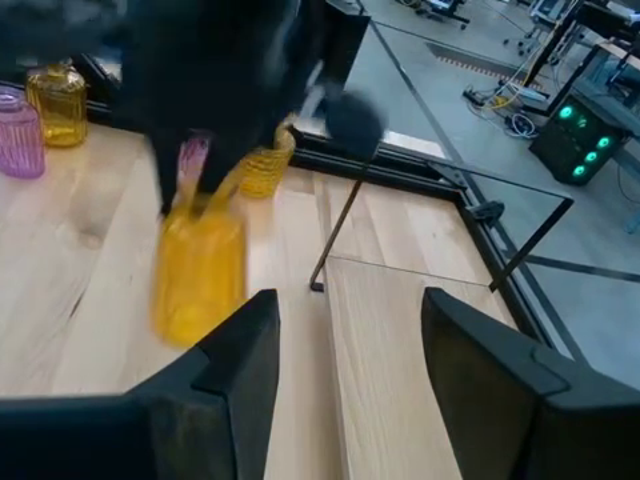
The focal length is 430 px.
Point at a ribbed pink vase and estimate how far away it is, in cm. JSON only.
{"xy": [8, 119], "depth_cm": 42.1}
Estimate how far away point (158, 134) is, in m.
0.211
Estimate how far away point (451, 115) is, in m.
3.587
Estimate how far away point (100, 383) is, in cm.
32.9
